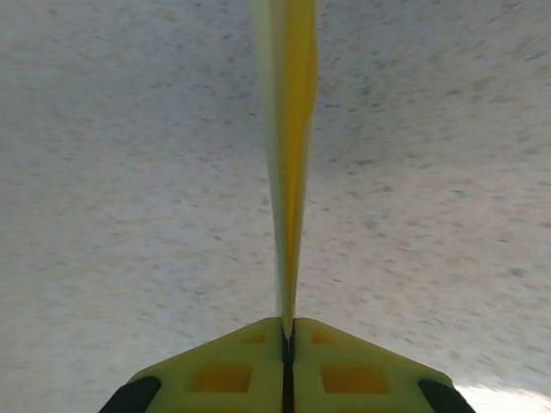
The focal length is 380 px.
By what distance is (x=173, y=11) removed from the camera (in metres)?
0.253

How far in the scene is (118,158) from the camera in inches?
10.89

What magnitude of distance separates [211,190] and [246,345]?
178 millimetres

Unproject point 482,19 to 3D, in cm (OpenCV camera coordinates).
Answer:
(10.1, -9.1, 18.0)

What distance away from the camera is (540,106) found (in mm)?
172

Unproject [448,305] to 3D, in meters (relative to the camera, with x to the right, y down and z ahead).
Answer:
(0.088, 0.051, 0.192)

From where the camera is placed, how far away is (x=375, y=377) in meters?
0.068

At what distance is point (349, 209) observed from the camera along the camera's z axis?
0.691 ft

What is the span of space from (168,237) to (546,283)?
21.8 centimetres

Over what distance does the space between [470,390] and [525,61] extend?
0.163 meters

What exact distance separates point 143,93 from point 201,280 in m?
0.135

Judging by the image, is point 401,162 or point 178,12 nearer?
point 401,162

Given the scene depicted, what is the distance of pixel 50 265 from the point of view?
31.0 cm

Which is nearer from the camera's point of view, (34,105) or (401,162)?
(401,162)

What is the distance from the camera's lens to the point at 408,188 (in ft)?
0.648

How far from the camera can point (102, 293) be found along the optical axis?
28.8cm

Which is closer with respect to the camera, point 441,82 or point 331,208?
point 441,82
